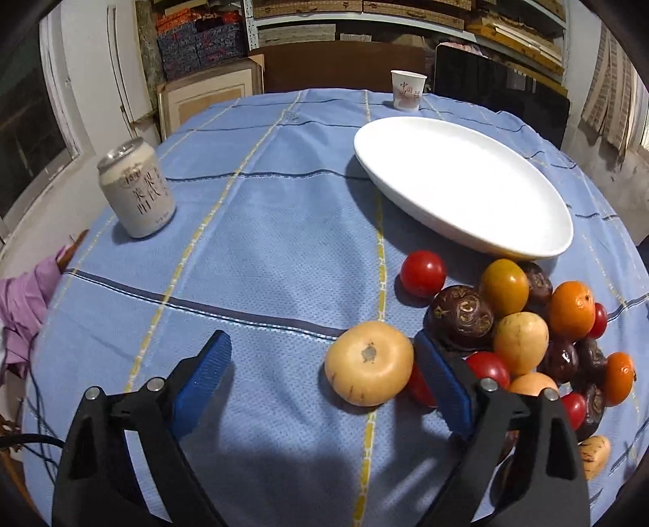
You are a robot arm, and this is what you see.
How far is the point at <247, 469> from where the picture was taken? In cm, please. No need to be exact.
About 9 cm

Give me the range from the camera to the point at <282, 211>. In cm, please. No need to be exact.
About 21 cm

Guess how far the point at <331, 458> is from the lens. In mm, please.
About 98 mm

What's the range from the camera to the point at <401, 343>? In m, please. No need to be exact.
About 0.11 m

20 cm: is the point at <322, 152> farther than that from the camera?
Yes

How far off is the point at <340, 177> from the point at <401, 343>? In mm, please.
About 184 mm

